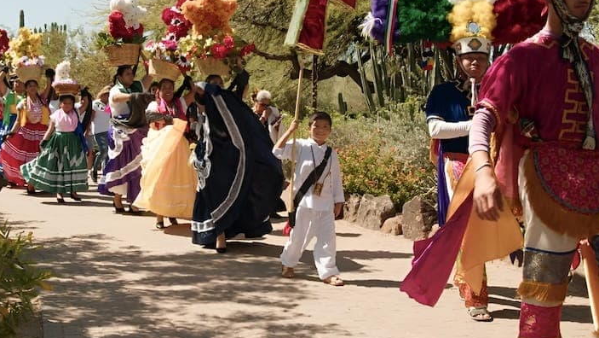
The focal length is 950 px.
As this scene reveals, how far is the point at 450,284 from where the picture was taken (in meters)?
8.26

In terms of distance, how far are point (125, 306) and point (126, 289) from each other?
27.9 inches

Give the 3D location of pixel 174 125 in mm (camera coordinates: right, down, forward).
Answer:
(-1545, -531, 11667)

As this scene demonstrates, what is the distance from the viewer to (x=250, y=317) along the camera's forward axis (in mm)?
6827

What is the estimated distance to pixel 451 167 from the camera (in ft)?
24.1

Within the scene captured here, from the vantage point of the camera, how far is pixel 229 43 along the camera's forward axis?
382 inches

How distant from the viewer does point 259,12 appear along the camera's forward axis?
24301mm

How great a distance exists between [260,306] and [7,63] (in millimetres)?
12441

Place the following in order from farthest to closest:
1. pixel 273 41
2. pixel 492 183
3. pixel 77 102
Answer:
pixel 273 41 > pixel 77 102 > pixel 492 183

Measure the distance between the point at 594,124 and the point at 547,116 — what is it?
0.20 m

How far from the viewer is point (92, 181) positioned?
19.8 meters

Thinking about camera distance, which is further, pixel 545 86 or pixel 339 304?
pixel 339 304

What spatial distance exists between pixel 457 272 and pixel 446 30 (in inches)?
70.6

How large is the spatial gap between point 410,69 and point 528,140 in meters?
14.7

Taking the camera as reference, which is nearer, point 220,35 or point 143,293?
point 143,293

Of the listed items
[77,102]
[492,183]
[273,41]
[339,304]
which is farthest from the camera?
[273,41]

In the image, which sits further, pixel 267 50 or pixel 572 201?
pixel 267 50

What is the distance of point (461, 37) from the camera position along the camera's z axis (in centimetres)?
656

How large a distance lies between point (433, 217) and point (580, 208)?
21.6ft

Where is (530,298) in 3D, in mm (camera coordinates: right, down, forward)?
(1024, 573, 4287)

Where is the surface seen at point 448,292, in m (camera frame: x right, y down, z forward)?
(1.23, 1.02, 7.95)

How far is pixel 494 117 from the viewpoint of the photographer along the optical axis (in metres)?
4.35

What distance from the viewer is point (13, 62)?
17023 mm
